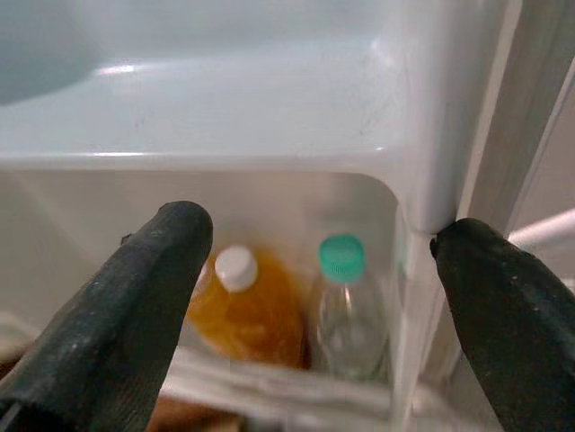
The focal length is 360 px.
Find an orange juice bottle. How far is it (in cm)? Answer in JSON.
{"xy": [244, 310], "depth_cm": 26.4}
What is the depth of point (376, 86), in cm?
11.0
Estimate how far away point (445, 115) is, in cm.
9.1
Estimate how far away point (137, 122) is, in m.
0.14
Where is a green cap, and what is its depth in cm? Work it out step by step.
Pixel: (342, 256)
Edges: (320, 262), (364, 255)
Apparent size = sqrt((364 - 320)**2 + (262 - 255)**2) = 45 px
True size ~ 2.7 cm
Distance from the camera = focal length * true size / apparent size = 360 * 2.7 / 45 = 21.6 cm
